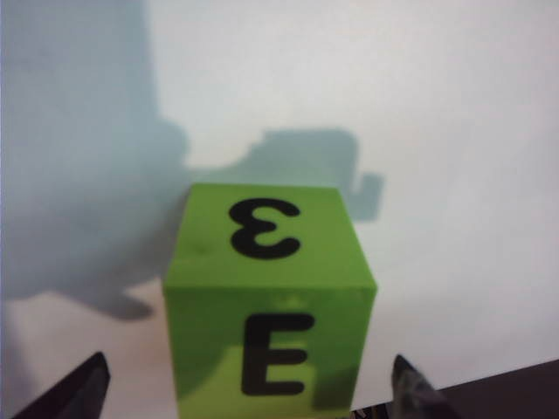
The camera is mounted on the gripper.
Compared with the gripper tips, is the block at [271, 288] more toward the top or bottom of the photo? The block at [271, 288] is closer to the top edge than the gripper tips.
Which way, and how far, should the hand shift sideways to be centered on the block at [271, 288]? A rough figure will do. Maybe 6 mm right.
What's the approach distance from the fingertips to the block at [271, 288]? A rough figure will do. About 7 mm along the axis.
